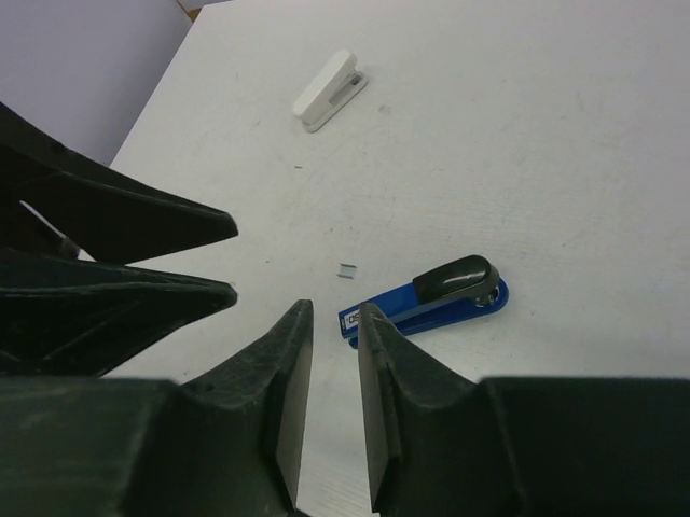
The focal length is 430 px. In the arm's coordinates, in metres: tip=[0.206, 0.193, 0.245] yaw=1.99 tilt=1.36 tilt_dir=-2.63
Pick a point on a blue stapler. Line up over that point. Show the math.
Blue stapler: pixel (464, 290)
Going straight down, the gripper lands at: (461, 405)
Offset right in the picture ~ 0.022 m
Offset up in the picture ~ 0.078 m
Picture right, in the arm's axes = (cos(yaw), sin(yaw)) = (cos(1.99), sin(1.99)) = (-0.407, 0.913)
Picture up, in the arm's axes = (-sin(yaw), cos(yaw)) = (-0.913, -0.407)
Move = offset right * picture right + offset up * picture up = 0.022 * (-0.407, 0.913) + 0.078 * (-0.913, -0.407) = (-0.080, -0.012) m
New position = tip + move = (0.206, 0.193) + (-0.080, -0.012) = (0.126, 0.181) m
Length of the move = sqrt((-0.080)**2 + (-0.012)**2) = 0.081 m
Lined up already (within 0.02 m)? 0.081 >= 0.02, so no
